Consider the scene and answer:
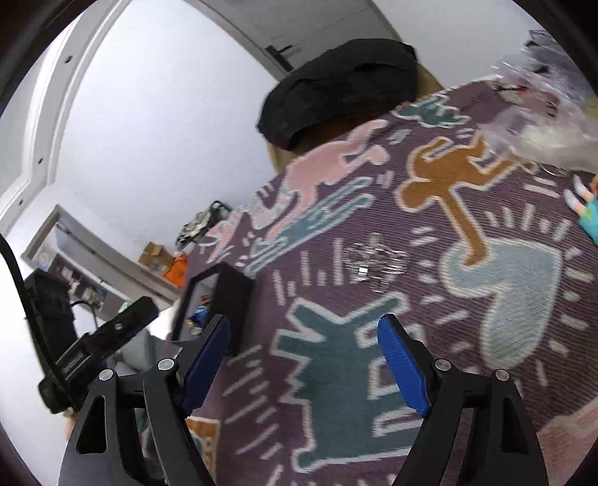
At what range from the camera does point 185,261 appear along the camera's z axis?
2335mm

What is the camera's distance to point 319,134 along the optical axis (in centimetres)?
54.5

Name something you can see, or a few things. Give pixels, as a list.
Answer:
- silvery chain (376,264)

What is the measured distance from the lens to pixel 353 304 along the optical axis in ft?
0.69

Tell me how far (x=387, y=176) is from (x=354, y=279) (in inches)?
5.87

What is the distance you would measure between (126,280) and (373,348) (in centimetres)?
316.9

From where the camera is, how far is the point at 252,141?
1.53 m

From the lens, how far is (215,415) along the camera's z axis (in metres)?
0.23

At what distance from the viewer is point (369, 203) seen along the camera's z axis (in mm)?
268

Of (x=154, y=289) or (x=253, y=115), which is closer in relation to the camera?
(x=253, y=115)

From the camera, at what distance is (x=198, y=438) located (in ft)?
0.73

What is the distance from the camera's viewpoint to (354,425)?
0.14 m

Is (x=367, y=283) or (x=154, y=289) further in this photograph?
(x=154, y=289)

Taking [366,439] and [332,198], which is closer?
[366,439]

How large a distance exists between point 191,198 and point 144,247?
3.487ft

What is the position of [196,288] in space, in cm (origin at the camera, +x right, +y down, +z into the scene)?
(-18.0, 5.3, 35.8)

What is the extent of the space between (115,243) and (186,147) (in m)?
1.68

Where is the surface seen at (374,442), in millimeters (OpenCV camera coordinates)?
(53, 138, 125)
